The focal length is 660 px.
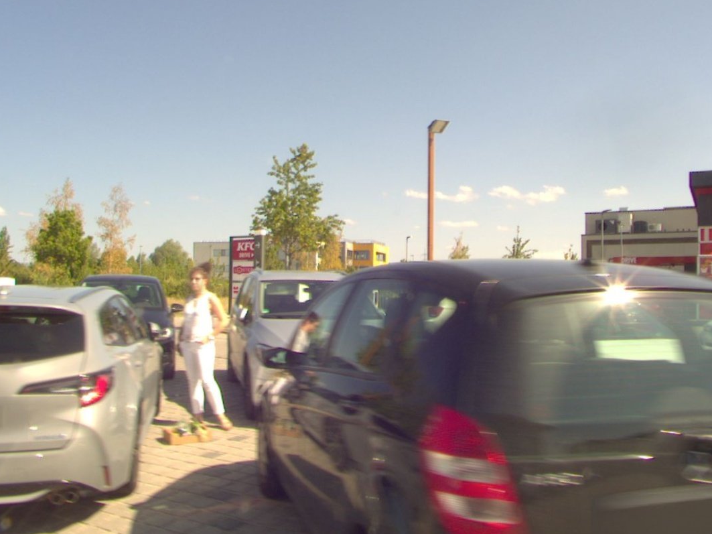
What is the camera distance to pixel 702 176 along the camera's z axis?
3074 cm

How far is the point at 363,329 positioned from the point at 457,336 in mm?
960

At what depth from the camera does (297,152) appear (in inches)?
905

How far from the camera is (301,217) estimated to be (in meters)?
22.1

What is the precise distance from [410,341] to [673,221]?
7154 centimetres

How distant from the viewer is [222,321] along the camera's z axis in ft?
22.4

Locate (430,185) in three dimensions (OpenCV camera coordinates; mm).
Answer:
(2138, -2249, 19067)

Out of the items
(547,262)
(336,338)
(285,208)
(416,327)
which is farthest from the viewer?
(285,208)

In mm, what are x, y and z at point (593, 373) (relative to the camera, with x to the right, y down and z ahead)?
(1277, 554, 3575)

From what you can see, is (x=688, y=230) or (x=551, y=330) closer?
(x=551, y=330)

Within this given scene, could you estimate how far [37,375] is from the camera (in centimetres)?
373

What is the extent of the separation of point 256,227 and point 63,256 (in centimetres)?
1784

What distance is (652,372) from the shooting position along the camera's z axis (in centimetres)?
312

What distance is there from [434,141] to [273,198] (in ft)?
21.7

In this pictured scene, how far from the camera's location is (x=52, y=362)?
3.85 metres

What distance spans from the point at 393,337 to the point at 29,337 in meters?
2.47

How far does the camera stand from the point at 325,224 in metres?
22.7

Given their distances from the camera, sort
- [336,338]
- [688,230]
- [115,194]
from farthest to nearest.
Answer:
[688,230] → [115,194] → [336,338]

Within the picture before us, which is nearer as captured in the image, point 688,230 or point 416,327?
point 416,327

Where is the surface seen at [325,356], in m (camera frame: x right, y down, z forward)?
(-0.15, 0.42, 3.22)

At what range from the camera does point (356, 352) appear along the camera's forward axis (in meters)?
3.13

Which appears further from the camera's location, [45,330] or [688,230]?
[688,230]

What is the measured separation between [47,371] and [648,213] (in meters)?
71.5
